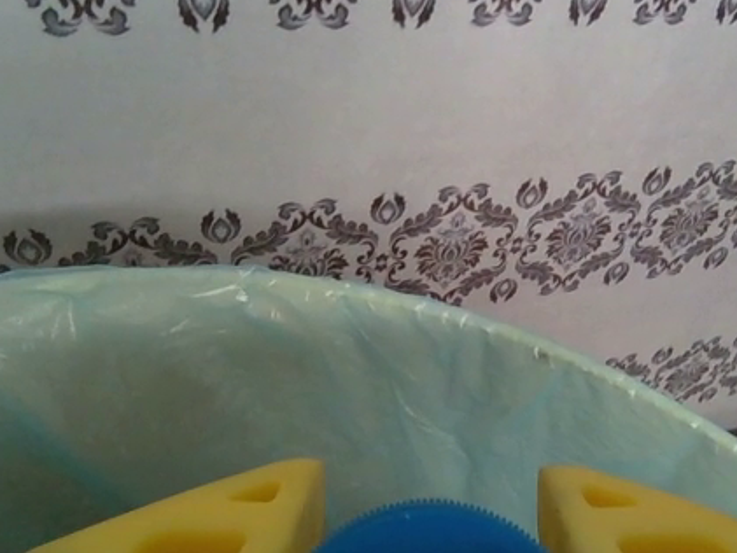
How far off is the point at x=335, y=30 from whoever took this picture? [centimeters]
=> 19.9 centimeters
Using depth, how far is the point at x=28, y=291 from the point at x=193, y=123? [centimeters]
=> 9.3 centimeters
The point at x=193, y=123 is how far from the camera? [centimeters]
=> 21.0 centimeters
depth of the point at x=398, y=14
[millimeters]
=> 200 millimeters
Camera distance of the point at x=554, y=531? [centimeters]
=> 8.5 centimeters
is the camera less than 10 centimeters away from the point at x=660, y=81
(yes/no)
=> No
